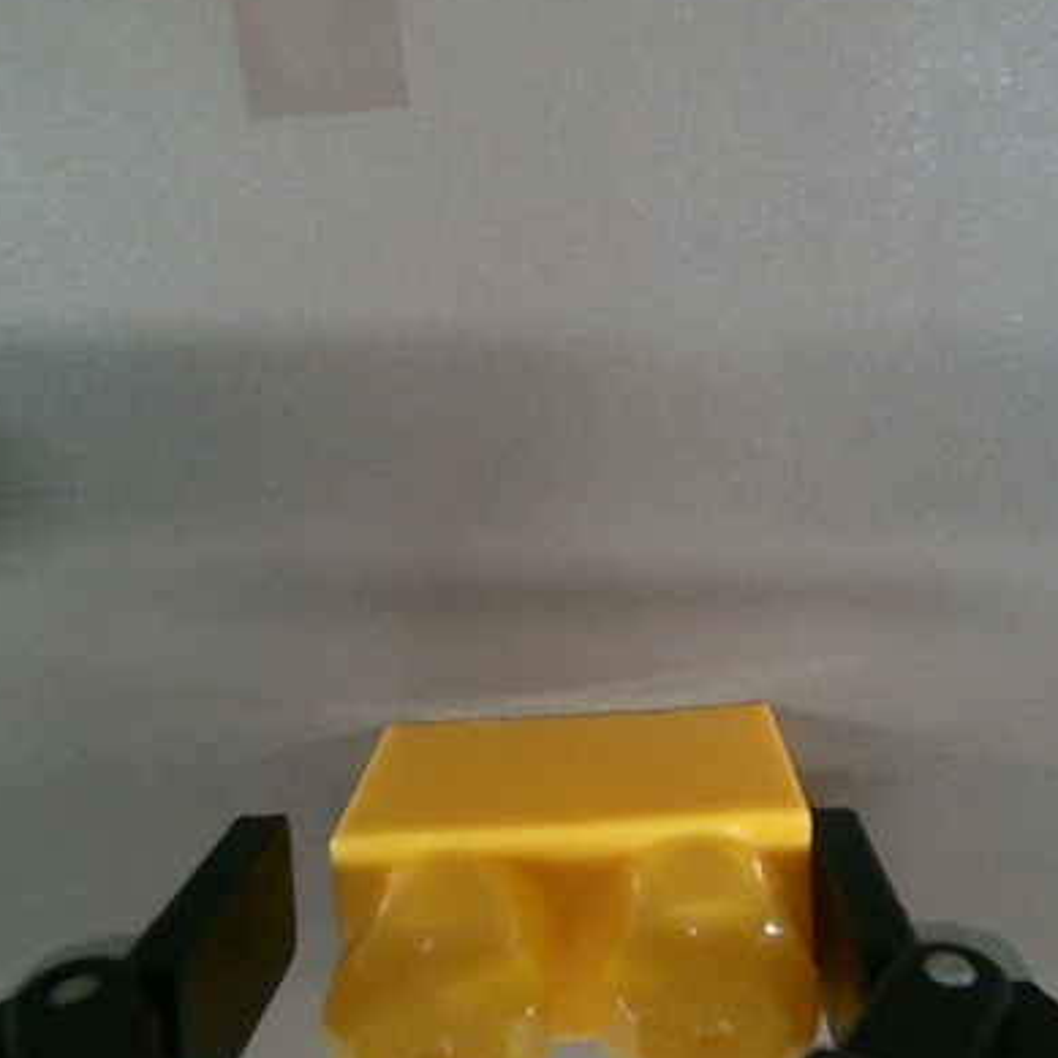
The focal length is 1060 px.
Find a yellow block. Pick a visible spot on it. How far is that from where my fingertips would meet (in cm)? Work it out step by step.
Where the fingertips would meet: pixel (551, 848), depth ≈ 16.4 cm
Yellow block: pixel (583, 874), depth ≈ 13.7 cm
Forward = object depth − fingertip depth = 13.7 − 16.4 = -2.7 cm
Right of the fingertips ≈ 0.6 cm
Down from the fingertips ≈ -0.7 cm
Straight-line distance = √(forward² + right² + down²) = √((-2.7)² + 0.6² + (-0.7)²) = 2.9 cm
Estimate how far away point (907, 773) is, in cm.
17.1
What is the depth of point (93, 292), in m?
0.157
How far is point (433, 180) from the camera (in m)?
0.156
